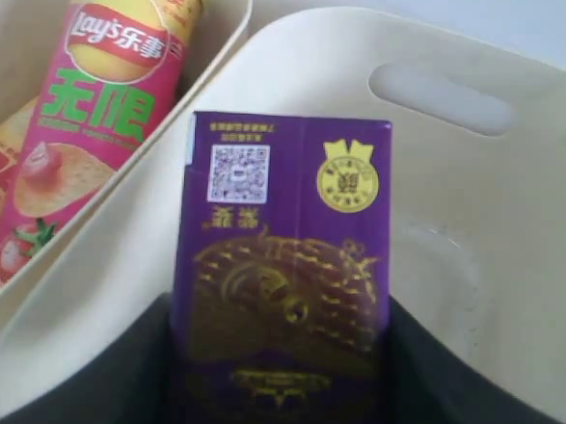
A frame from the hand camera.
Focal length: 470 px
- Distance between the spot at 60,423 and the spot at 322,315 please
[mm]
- Approx. 48 millimetres
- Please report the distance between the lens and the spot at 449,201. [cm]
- Approx. 29.1 centimetres
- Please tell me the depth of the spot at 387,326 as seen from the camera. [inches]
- Approx. 3.8 inches
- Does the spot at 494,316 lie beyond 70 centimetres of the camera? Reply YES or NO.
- NO
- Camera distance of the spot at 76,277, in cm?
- Approx. 16.5 centimetres
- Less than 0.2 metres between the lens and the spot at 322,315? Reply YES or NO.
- YES
